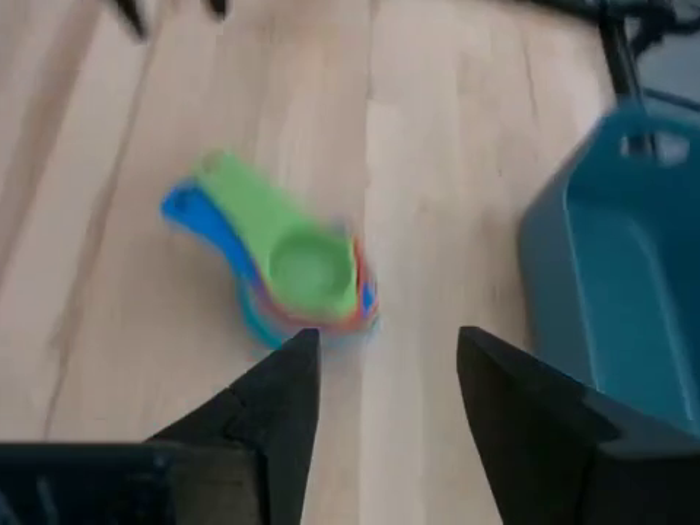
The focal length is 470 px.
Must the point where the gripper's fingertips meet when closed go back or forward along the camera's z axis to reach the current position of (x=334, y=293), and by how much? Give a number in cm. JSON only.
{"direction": "forward", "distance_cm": 16.6}

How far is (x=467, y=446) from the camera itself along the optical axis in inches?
13.14

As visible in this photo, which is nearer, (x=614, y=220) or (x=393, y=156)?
(x=393, y=156)

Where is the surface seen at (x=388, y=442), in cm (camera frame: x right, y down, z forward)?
(2.6, 12.2, 31.9)

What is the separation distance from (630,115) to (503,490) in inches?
13.73

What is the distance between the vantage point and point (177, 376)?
0.295 meters

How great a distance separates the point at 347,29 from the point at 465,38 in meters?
0.136

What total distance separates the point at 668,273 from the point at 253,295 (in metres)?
0.395

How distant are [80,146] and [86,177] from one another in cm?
2.6

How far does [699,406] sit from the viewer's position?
396mm

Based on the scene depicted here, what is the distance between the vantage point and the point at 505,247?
1.358ft

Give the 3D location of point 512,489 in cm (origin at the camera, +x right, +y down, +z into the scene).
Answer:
(2.8, 3.9, 8.0)

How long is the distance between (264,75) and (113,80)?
0.121 meters

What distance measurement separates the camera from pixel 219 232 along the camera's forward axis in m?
0.272

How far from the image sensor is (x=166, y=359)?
0.297m

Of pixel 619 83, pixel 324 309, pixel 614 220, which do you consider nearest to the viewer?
pixel 324 309

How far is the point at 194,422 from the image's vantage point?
63 millimetres

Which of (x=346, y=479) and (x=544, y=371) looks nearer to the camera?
(x=544, y=371)

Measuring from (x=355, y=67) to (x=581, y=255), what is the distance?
27.3 centimetres

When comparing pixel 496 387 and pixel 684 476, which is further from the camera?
pixel 496 387

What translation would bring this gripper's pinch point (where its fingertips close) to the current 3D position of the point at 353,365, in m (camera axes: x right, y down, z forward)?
(-0.006, 0.053, 0.223)

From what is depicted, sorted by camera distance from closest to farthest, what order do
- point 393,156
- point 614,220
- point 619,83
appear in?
point 393,156 < point 614,220 < point 619,83

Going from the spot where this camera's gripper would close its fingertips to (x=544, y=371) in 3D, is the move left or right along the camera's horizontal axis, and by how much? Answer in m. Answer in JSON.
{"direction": "right", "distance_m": 0.025}

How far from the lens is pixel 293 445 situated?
75 mm

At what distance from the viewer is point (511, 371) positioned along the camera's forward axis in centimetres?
8.1

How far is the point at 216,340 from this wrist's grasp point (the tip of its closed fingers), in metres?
0.226

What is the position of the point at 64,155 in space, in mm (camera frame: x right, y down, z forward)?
(-202, -76, 328)
